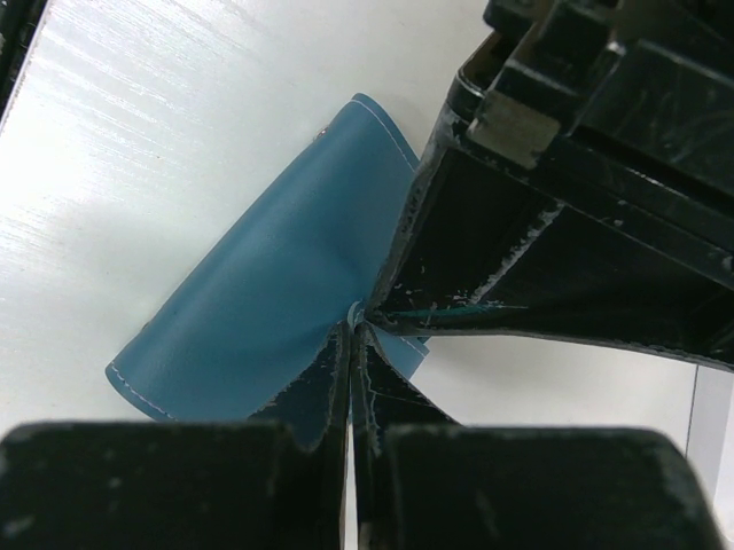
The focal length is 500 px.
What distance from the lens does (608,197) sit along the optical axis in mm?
73

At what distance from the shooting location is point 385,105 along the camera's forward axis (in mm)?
156

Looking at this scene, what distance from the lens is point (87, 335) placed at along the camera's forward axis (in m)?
0.136

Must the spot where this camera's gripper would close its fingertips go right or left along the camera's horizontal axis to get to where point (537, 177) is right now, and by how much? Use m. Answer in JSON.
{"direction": "right", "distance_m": 0.031}

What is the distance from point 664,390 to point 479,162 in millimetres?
250

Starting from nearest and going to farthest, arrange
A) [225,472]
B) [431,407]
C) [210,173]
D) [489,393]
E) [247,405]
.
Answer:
[225,472], [431,407], [210,173], [247,405], [489,393]

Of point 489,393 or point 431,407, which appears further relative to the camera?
point 489,393

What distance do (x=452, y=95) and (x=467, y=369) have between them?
0.145 meters

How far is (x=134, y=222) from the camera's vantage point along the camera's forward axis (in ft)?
0.439

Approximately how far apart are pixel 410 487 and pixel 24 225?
13.1 centimetres

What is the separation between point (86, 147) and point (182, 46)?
0.036 m

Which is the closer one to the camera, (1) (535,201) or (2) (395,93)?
(1) (535,201)

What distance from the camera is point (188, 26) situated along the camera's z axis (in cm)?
12.7

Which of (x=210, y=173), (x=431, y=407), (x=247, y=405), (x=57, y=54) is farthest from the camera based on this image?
(x=247, y=405)

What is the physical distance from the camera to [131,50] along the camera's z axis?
122mm

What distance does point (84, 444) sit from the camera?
3.2 cm

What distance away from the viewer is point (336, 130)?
149 mm

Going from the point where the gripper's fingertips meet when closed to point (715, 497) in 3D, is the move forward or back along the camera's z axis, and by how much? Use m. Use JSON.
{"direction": "forward", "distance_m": 0.144}

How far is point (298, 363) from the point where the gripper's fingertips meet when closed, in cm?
2.6

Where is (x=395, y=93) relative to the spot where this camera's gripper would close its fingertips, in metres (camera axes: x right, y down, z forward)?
(0.014, -0.074, 0.006)

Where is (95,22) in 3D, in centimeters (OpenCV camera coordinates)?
(-6.6, -6.1, 11.8)

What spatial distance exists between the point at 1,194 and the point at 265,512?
12.6cm

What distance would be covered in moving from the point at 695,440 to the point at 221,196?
11.94 inches

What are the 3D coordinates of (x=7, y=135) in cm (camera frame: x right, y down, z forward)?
(-8.6, -3.3, 11.6)

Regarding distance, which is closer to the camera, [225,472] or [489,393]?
[225,472]

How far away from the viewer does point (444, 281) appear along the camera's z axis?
12.1cm

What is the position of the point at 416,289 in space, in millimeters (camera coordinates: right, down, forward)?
(13, 4, 127)
